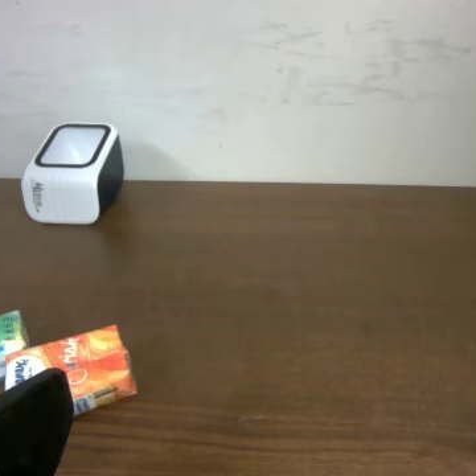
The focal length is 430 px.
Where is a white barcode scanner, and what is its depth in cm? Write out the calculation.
Position in the image: (73, 177)
Edge pixels: (24, 173), (123, 173)
Size in the image = 123 − 24 = 99 px
True size ≈ 12.0 cm
Depth = focal length × true size ÷ size in the image = 430 × 12.0 ÷ 99 = 52.1 cm
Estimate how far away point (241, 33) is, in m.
0.534
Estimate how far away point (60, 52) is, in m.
0.550
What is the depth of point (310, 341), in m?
0.346
